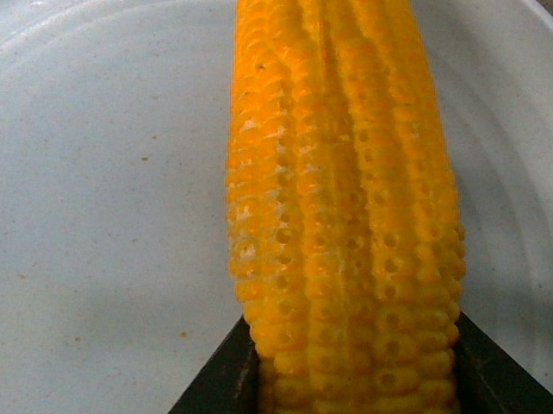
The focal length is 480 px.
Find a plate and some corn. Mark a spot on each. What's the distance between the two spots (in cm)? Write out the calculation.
Plate: pixel (81, 302), depth ≈ 12.4 cm
Corn: pixel (347, 265), depth ≈ 7.6 cm
Offset across the image ≈ 6.8 cm
Depth offset = 12.4 - 7.6 = 4.8 cm
Total distance = sqrt(offset across the image^2 + depth offset^2) = sqrt(6.8^2 + 4.8^2) = 8.3 cm
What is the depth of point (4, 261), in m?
0.13
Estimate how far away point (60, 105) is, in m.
0.14
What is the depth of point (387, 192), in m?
0.08
